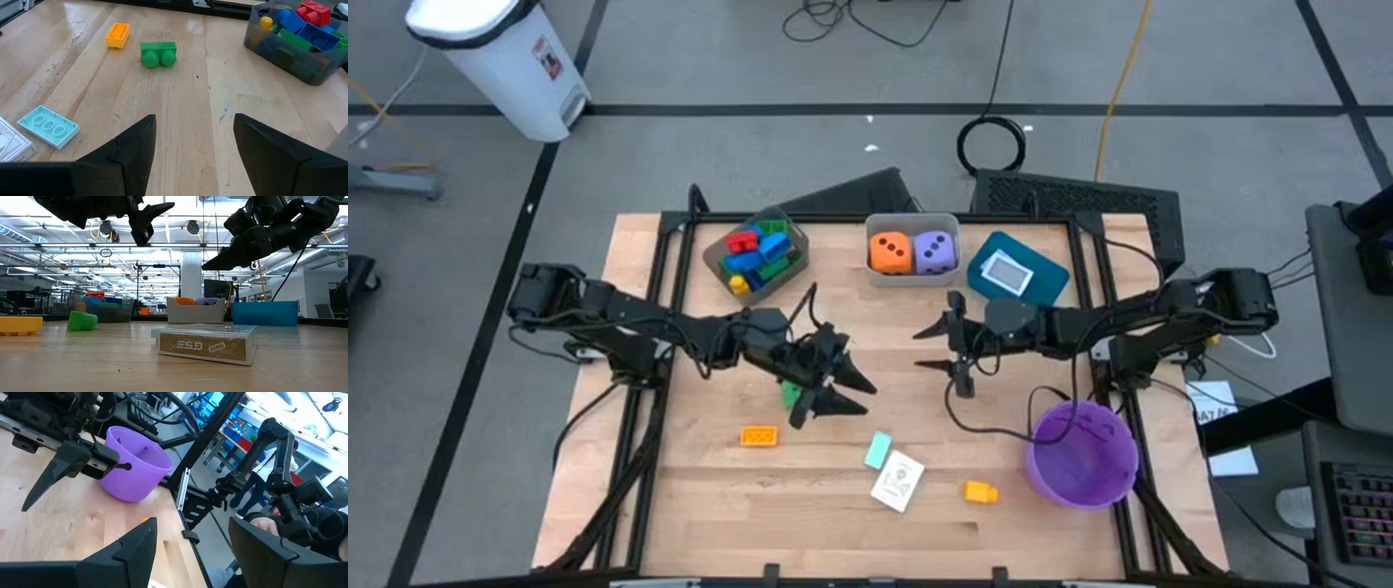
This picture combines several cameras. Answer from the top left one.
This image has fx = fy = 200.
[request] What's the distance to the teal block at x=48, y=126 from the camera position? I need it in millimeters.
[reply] 234 mm.
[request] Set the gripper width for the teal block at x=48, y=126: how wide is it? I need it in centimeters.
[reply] 3.5 cm.
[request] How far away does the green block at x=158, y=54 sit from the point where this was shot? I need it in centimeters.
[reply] 34.4 cm.
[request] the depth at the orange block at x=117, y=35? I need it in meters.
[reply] 0.379 m.
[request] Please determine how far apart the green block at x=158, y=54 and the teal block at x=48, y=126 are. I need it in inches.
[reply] 7.7 in.
